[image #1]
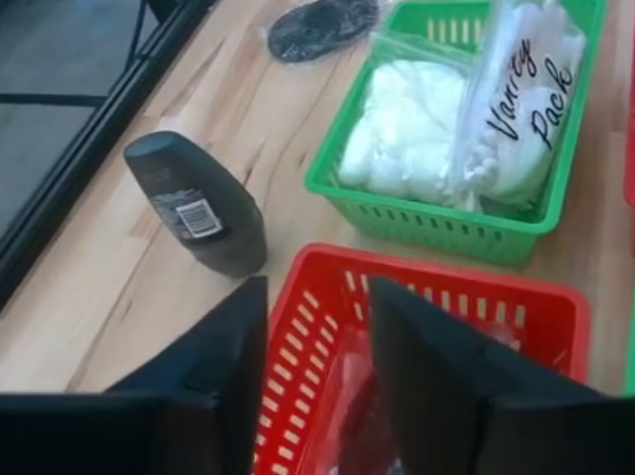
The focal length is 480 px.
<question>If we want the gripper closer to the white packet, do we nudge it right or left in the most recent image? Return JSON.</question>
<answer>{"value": "right"}</answer>
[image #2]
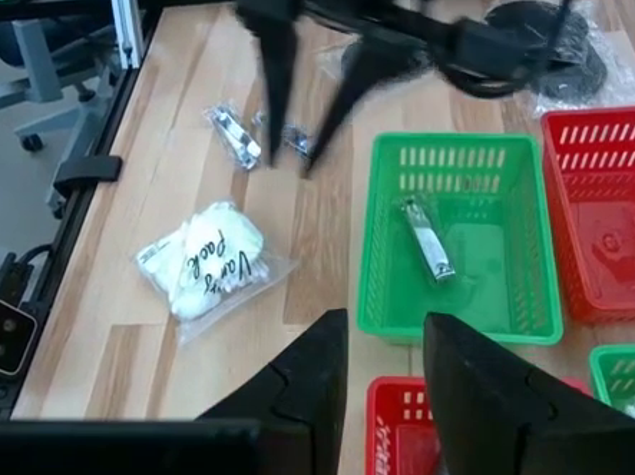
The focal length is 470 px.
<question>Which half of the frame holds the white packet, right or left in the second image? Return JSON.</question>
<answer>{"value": "left"}</answer>
